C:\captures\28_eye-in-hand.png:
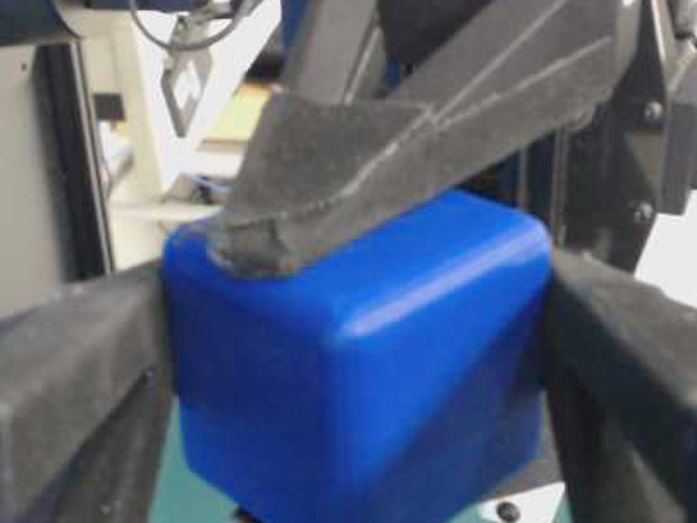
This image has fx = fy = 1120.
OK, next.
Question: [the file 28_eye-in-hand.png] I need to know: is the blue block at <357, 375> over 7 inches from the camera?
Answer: Nope

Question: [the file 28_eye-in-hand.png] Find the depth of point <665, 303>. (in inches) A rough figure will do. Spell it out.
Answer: Five inches

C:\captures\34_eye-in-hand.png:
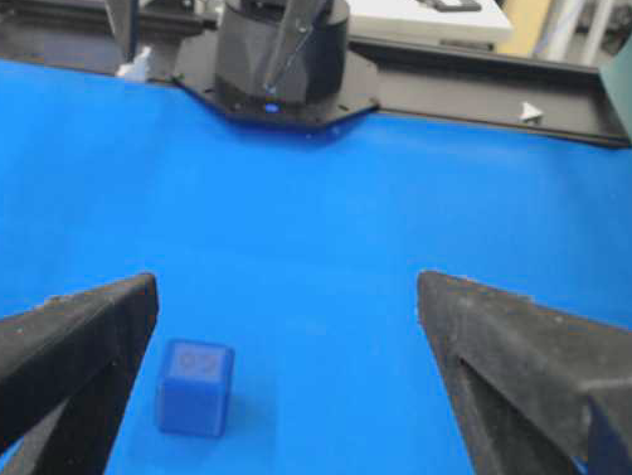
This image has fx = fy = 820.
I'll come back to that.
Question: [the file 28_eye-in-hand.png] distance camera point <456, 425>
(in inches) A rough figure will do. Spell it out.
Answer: Five inches

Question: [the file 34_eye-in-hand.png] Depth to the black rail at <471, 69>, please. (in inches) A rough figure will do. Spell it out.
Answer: Thirty-six inches

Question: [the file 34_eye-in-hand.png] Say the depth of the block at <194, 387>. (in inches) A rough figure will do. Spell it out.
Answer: Seventeen inches

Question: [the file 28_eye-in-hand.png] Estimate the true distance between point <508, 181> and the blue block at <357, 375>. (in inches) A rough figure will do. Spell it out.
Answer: Four inches

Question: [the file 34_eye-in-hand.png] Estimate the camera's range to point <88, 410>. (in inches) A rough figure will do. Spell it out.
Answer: Five inches

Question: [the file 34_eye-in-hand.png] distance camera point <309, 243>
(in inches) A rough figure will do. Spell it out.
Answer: Twenty-five inches

